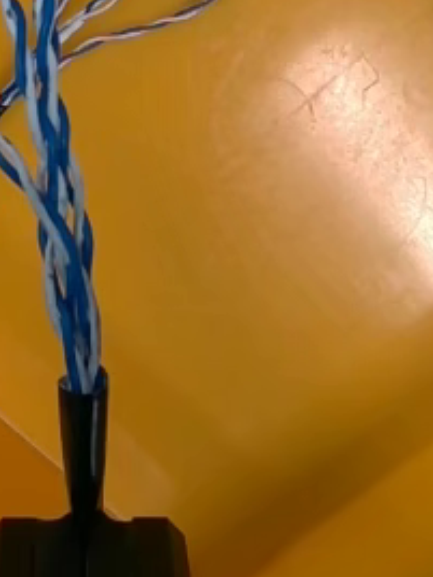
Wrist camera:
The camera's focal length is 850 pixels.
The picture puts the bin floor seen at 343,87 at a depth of 27 cm.
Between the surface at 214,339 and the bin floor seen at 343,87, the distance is 10 cm.
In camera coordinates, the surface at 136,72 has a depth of 25 cm.
